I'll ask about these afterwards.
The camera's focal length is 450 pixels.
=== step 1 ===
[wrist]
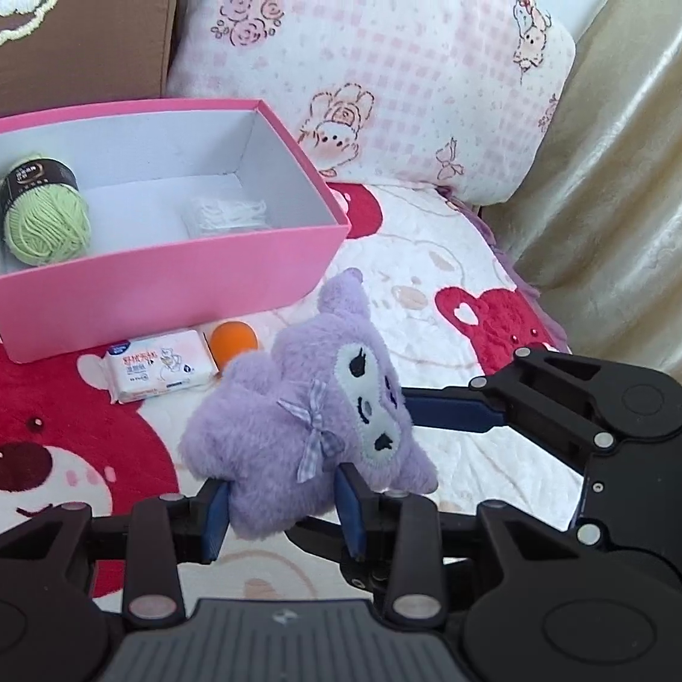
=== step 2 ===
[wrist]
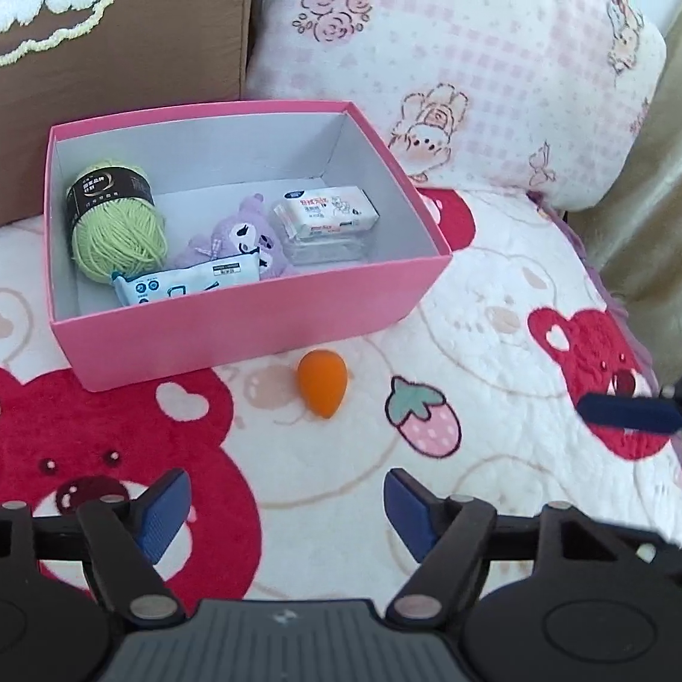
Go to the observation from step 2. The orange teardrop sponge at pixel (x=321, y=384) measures 40 millimeters across.
